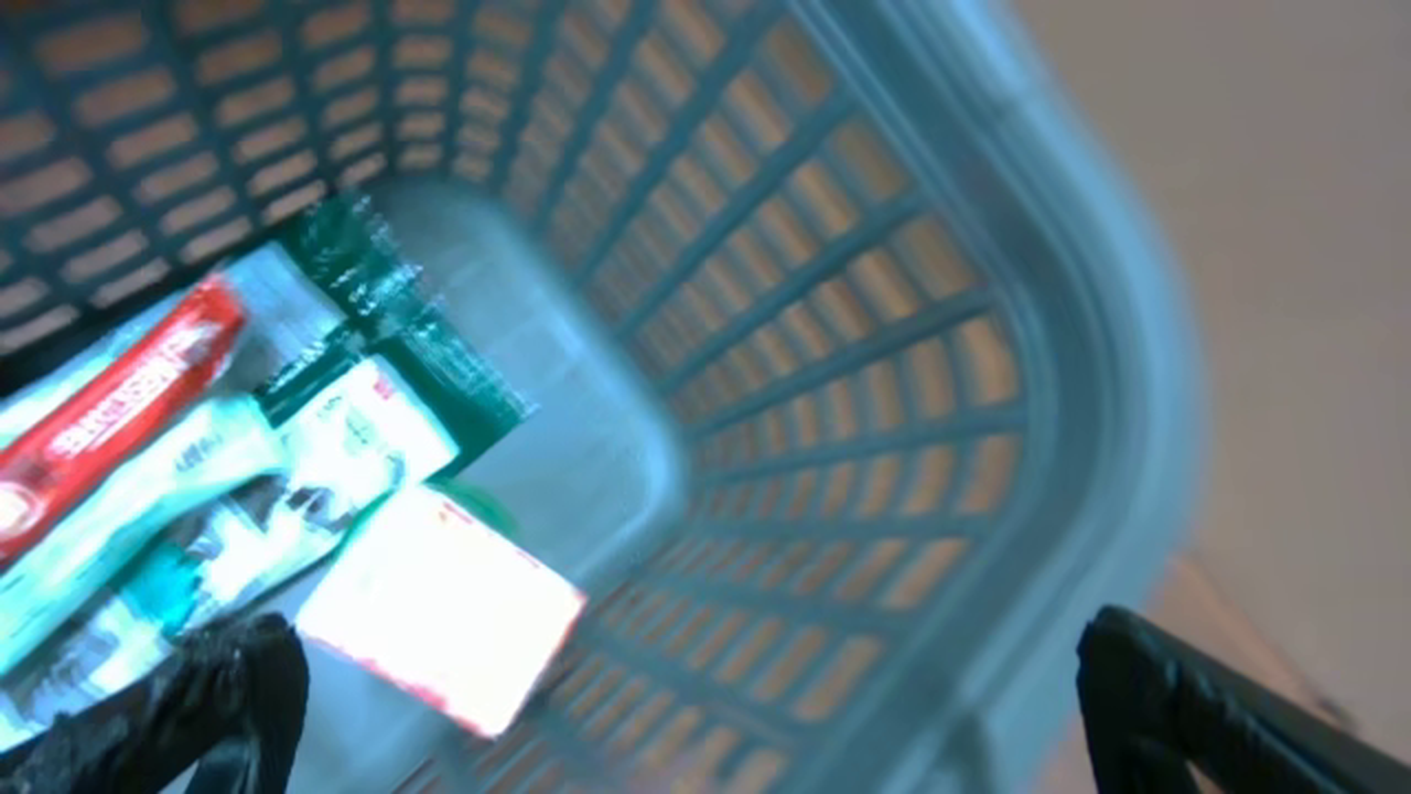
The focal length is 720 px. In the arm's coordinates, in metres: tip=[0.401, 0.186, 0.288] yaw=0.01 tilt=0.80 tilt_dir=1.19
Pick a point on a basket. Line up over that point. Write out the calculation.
Basket: at (772, 223)
Going straight down, the gripper lands at: (528, 617)
Error right in the image: about 0.068 m
Error up in the image: about 0.135 m
Image right, in the arm's axes = (cos(yaw), sin(yaw)) = (cos(0.01), sin(0.01)) = (1.000, 0.010)
Image up, in the arm's axes = (-sin(yaw), cos(yaw)) = (-0.010, 1.000)
Move = error right * image right + error up * image up = 0.068 * (1.000, 0.010) + 0.135 * (-0.010, 1.000) = (0.067, 0.136) m
Target = tip + move = (0.401, 0.186) + (0.067, 0.136) = (0.468, 0.322) m
Length of the move = sqrt(0.067^2 + 0.136^2) = 0.152 m
Lined up to begin with (within 0.02 m)? 0.152 >= 0.02, so no
